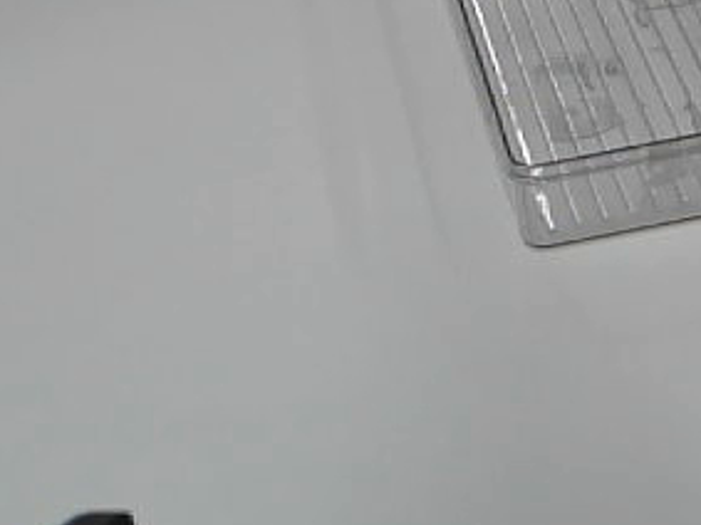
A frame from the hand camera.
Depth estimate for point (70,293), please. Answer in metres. 0.480 metres
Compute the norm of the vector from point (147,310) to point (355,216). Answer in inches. 3.4 inches
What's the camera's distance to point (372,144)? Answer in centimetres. 51.5 centimetres
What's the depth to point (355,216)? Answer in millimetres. 489 millimetres
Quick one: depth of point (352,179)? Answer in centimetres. 50.3 centimetres
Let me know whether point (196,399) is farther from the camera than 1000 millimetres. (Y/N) N
